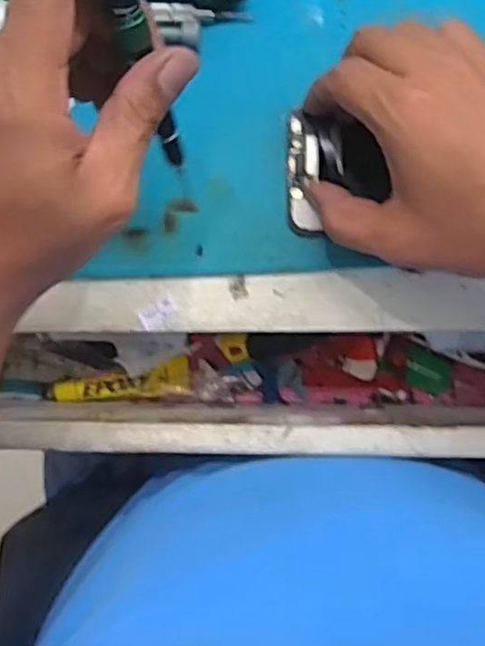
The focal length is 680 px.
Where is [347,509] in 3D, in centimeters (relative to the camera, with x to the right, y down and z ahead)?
(5.1, 8.9, 35.2)

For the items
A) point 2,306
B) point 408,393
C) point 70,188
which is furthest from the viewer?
point 408,393

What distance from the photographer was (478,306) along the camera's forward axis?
0.357 metres

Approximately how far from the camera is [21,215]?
0.243m

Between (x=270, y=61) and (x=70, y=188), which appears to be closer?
(x=70, y=188)

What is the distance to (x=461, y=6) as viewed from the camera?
0.347 m

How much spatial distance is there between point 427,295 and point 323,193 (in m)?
0.081

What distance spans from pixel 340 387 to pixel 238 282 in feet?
0.445

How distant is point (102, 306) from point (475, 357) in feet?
0.800

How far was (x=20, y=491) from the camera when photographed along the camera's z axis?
22.76 inches

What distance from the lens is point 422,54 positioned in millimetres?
279

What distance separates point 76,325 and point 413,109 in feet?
0.692

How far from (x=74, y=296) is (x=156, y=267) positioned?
0.047 meters

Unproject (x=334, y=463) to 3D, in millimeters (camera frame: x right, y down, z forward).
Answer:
(49, 73, 381)

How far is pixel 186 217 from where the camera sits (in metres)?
0.362

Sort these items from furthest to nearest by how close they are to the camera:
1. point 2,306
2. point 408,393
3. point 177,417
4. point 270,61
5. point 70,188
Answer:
point 408,393
point 177,417
point 270,61
point 2,306
point 70,188

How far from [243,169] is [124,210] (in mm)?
115

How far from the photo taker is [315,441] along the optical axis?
38.4 cm

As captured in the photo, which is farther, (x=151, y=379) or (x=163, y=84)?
(x=151, y=379)

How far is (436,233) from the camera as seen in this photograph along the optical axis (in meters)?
0.277

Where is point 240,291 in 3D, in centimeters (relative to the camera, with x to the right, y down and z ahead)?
(-0.1, -1.8, 36.5)

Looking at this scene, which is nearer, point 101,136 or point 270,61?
point 101,136

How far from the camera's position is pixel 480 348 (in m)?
0.423
